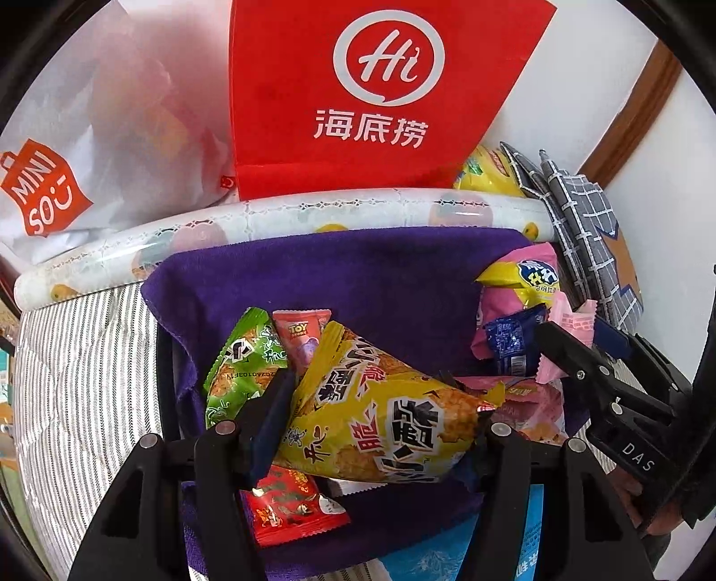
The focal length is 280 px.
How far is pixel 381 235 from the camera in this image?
20.8 cm

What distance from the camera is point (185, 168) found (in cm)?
17.2

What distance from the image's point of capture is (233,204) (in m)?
0.176

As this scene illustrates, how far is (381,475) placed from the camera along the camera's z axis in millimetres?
82

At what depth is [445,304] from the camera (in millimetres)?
221

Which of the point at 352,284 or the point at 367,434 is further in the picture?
the point at 352,284

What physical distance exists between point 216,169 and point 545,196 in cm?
40.5

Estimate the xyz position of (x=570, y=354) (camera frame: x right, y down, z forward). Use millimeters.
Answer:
(106, 26, 111)

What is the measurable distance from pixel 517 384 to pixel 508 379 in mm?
13

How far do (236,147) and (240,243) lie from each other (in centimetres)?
8.3

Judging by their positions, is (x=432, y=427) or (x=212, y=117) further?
(x=212, y=117)

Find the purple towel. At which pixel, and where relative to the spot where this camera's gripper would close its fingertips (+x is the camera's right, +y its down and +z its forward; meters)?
(358, 276), offset (-0.004, -0.056, 0.084)

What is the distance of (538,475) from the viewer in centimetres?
6.0

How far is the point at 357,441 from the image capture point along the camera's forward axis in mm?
82

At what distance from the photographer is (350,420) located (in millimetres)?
85

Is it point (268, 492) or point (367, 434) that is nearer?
point (367, 434)

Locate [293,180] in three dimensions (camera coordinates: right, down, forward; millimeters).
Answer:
(-62, -108, 219)
